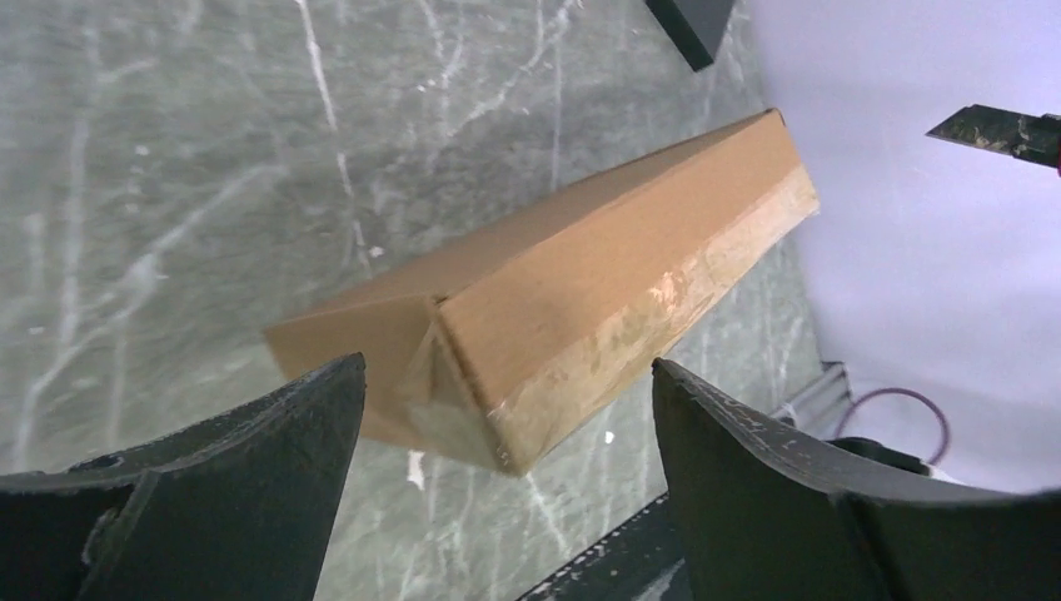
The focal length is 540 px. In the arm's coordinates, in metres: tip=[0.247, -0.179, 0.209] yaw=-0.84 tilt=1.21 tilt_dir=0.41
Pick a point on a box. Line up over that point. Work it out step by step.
Box: at (517, 324)
Spot straight below the gripper: (481, 370)
Offset right in the image ≈ 0.012 m
Offset up in the image ≈ 0.015 m
Image right, in the arm's axes = (cos(yaw), sin(yaw)) = (cos(-0.84), sin(-0.84)) = (0.667, -0.745)
Image up, in the arm's axes = (-sin(yaw), cos(yaw)) = (0.745, 0.667)
Move = offset right * image right + offset up * image up = 0.012 * (0.667, -0.745) + 0.015 * (0.745, 0.667) = (0.019, 0.001) m
Target = tip + move = (0.247, -0.179) + (0.019, 0.001) = (0.266, -0.178) m
Length of the move = sqrt(0.019^2 + 0.001^2) = 0.019 m
Lined up before the move (within 0.02 m)? 0.019 < 0.02, so yes
